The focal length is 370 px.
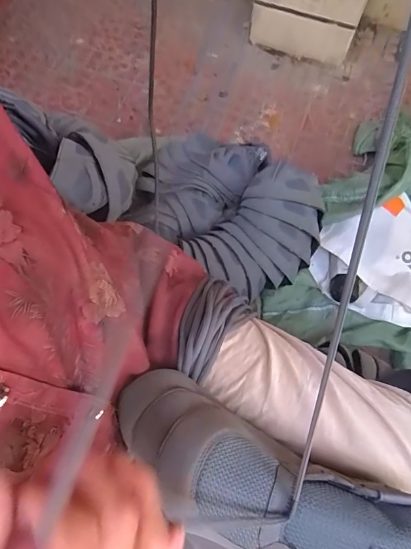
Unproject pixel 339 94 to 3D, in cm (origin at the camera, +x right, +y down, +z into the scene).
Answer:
(38.3, -49.6, 107.5)

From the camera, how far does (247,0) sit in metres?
1.117

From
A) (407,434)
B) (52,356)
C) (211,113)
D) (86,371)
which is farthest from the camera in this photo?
(211,113)

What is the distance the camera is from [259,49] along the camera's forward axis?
110.2 centimetres

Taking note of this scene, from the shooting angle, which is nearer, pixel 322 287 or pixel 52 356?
pixel 52 356

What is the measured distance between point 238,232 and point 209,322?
414 millimetres

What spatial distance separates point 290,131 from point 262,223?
0.464 meters

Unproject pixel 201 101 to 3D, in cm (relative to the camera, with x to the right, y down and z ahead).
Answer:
(-0.5, -44.7, 101.6)

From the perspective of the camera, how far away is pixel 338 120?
41.33 inches

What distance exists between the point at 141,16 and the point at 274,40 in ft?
1.276

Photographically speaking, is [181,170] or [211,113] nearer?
[181,170]

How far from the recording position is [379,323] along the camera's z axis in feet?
2.496

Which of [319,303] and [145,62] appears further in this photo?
[145,62]

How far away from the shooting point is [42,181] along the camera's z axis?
233 millimetres

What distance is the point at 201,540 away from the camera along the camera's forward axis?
24.3 centimetres

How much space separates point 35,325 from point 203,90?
982mm

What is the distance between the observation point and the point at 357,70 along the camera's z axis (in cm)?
110.8

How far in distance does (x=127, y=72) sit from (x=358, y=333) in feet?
2.949

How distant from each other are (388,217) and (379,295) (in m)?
0.172

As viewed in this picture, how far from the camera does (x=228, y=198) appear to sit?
78.8 cm

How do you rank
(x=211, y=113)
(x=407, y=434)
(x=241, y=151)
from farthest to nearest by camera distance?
(x=211, y=113) → (x=241, y=151) → (x=407, y=434)

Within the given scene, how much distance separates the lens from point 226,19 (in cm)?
112.8

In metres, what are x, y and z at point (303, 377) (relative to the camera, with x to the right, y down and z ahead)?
(0.091, 0.095, 0.327)
